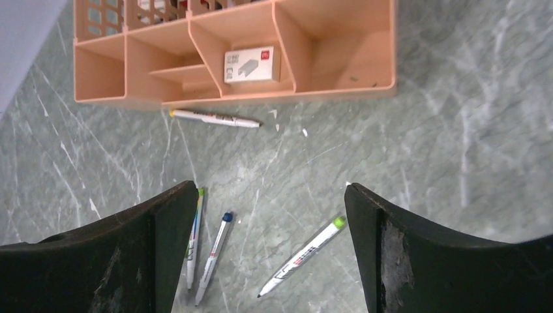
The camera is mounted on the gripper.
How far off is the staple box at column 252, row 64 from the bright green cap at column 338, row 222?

17.1 centimetres

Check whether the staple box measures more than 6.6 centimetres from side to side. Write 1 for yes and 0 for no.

0

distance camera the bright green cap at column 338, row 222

27.2 centimetres

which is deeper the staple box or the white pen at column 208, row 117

The white pen

